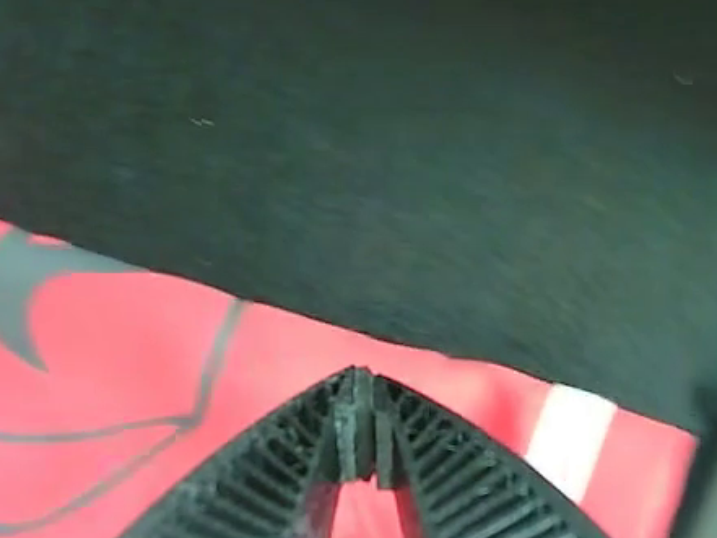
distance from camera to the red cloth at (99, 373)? 17.0 cm
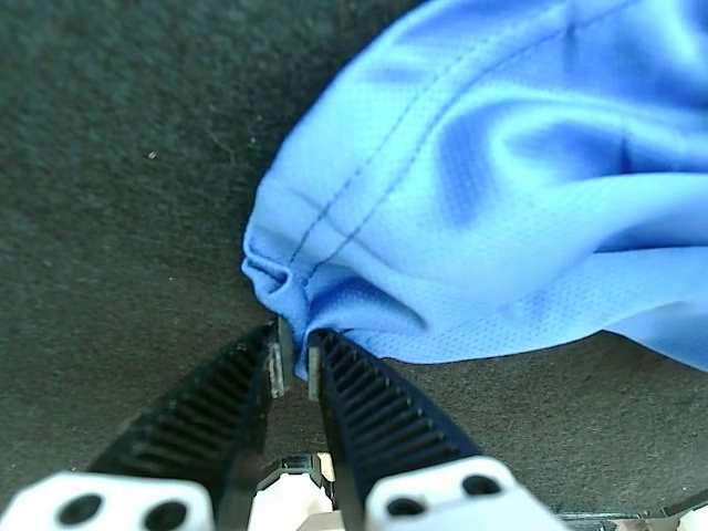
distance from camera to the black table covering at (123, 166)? 12.3 cm
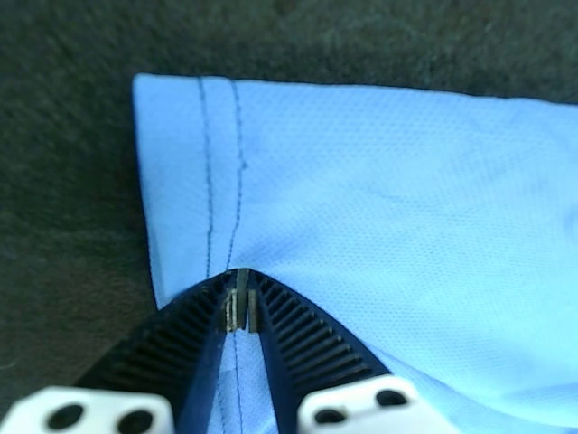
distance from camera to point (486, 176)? 12.0 cm
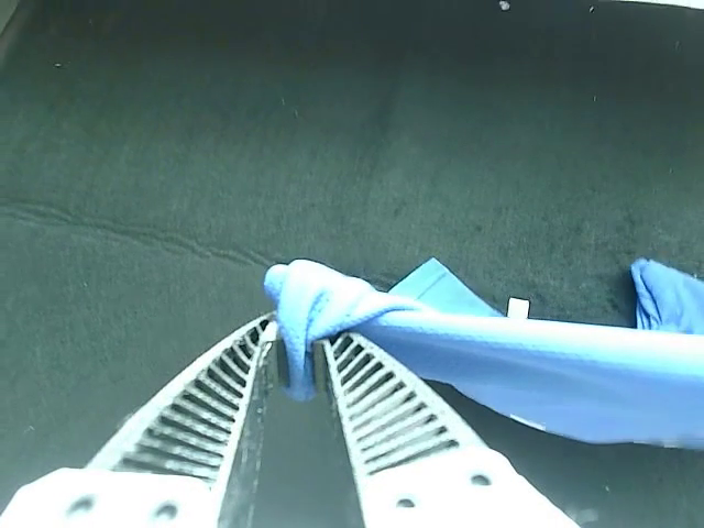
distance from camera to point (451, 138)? 40.5 cm
